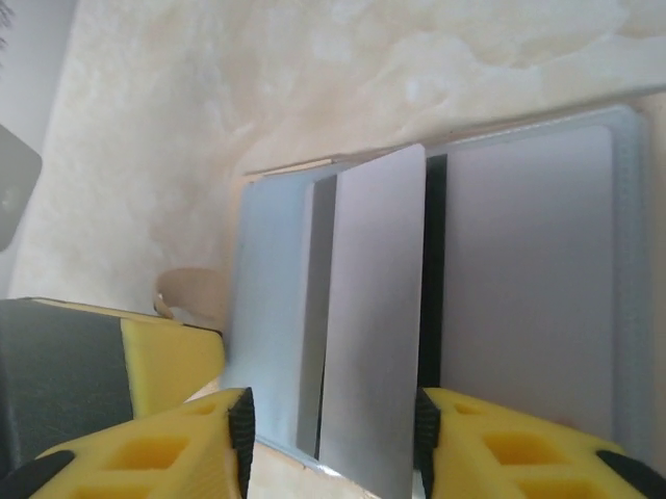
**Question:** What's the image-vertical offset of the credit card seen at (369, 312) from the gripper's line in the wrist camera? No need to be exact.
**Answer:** Up: 1 cm

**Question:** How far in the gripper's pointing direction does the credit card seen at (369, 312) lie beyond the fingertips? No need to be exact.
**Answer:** Roughly 2 cm

